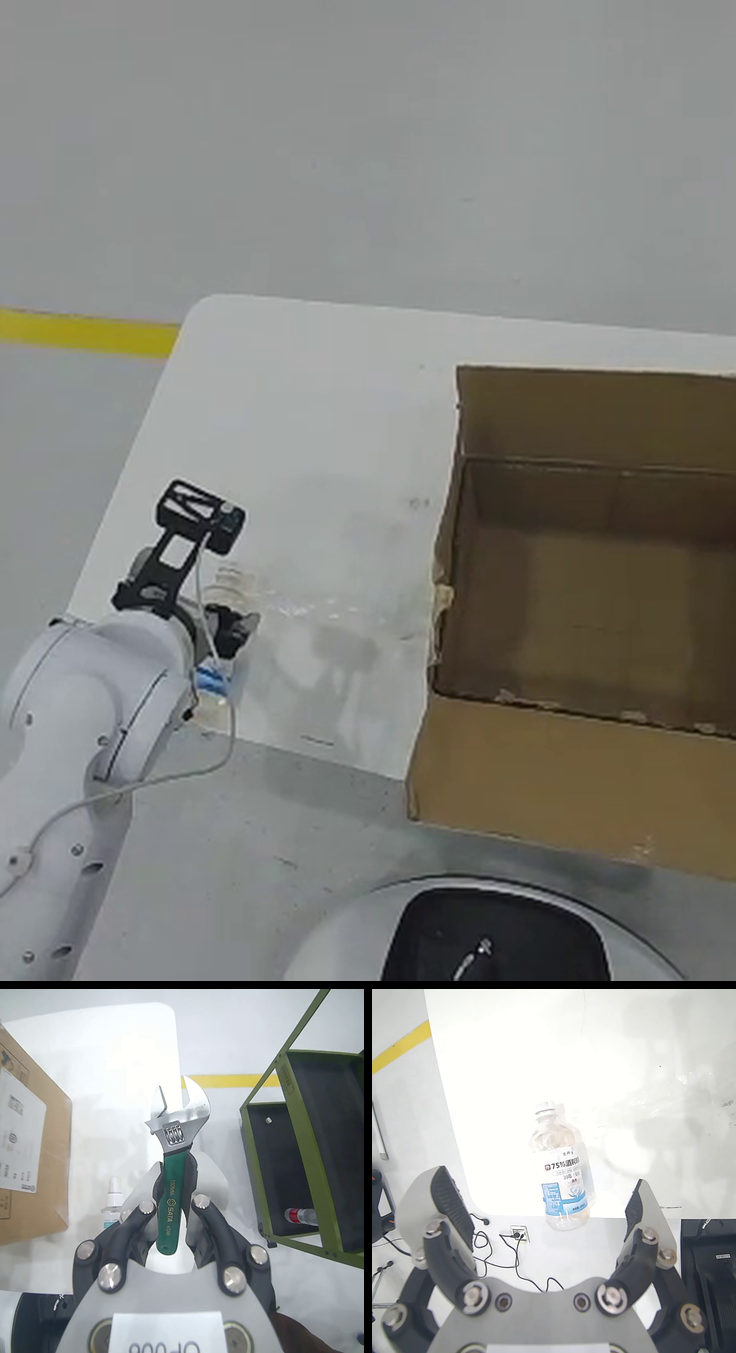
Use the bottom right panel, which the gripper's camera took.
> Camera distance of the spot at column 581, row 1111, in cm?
It's about 27.1 cm away.
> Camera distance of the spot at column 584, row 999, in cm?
It's about 23.5 cm away.
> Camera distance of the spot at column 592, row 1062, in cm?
It's about 25.1 cm away.
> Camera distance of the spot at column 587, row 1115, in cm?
It's about 27.0 cm away.
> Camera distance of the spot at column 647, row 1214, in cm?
It's about 9.9 cm away.
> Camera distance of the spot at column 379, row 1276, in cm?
It's about 184.9 cm away.
